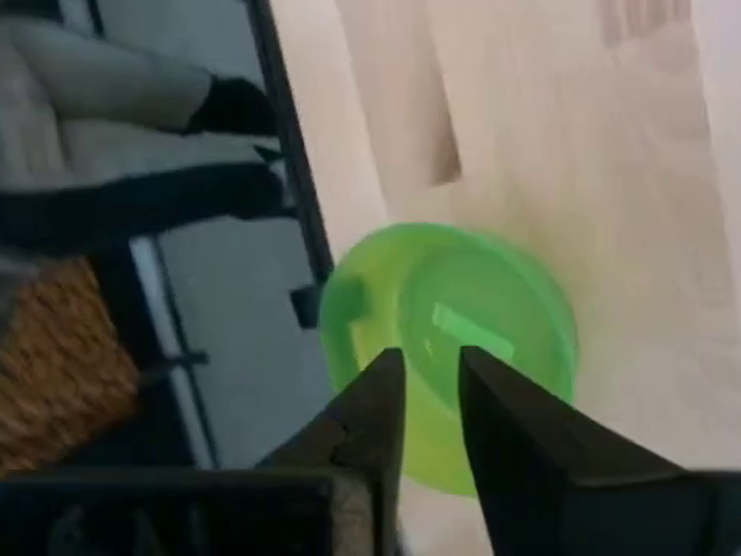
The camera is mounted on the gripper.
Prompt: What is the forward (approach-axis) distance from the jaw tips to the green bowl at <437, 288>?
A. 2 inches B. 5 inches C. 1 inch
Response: B. 5 inches

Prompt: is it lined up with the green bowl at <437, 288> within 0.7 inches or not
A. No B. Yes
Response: A. No

